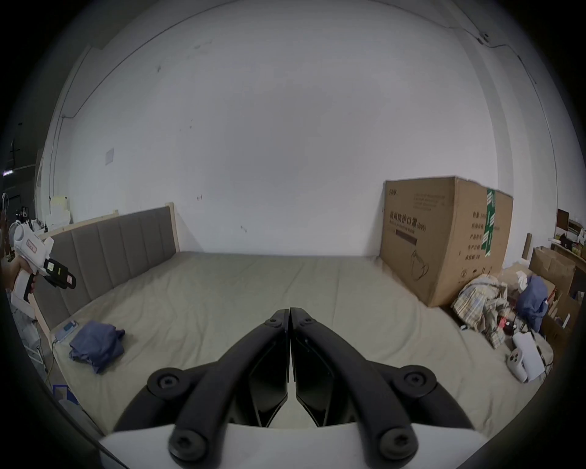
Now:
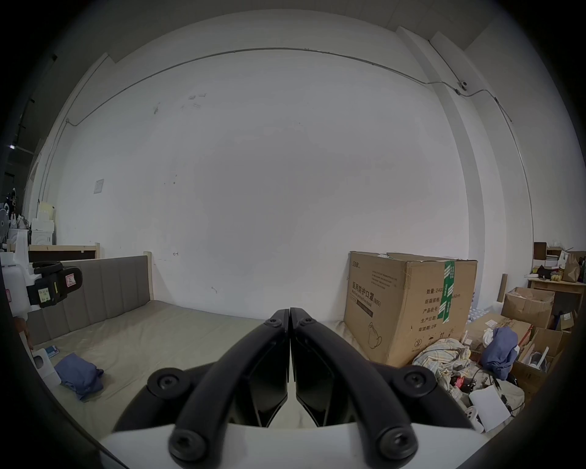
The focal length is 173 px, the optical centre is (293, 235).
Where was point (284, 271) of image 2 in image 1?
[317, 202]
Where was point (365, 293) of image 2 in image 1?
[406, 220]
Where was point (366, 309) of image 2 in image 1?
[407, 237]
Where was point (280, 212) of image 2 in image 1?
[309, 140]
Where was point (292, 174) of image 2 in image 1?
[319, 102]
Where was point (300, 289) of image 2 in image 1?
[334, 220]
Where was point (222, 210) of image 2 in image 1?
[245, 144]
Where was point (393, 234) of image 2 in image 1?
[426, 166]
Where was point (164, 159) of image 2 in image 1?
[176, 109]
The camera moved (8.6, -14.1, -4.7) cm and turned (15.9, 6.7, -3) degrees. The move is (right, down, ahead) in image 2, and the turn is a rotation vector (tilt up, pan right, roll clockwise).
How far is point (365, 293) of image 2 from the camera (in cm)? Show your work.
Match in image 1: (406, 220)
Lens distortion: too large to triangulate
Depth by eye ≈ 84.7 cm
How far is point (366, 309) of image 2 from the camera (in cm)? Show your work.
Match in image 1: (407, 237)
Lens distortion: too large to triangulate
Depth by eye ≈ 80.8 cm
